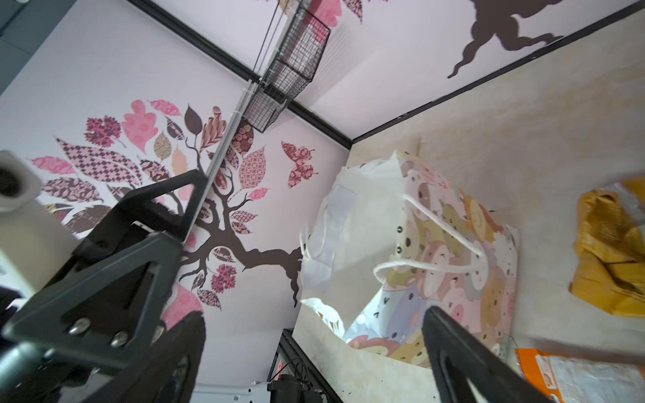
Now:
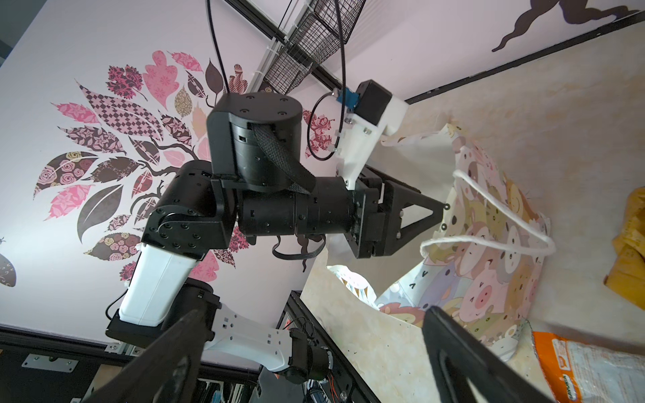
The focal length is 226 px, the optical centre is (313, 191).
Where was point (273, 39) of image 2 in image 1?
[249, 81]
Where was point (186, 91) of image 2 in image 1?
[165, 135]
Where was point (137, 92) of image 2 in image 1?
[115, 140]
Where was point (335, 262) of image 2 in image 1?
[310, 294]
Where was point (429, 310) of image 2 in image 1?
on the gripper
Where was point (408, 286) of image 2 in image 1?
[372, 315]
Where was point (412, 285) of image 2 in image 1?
[376, 314]
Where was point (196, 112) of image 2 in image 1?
[175, 154]
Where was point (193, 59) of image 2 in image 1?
[172, 105]
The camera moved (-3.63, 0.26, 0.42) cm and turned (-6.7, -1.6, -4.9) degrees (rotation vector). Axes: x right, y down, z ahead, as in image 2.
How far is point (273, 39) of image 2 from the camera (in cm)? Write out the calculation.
Same point in image 1: (249, 81)
Lens distortion: small, but non-square pixels can throw off triangulation
Depth: about 75.6 cm
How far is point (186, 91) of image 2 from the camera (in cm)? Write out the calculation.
Same point in image 1: (165, 135)
Lens distortion: small, but non-square pixels can throw off triangulation
Depth: about 68.2 cm
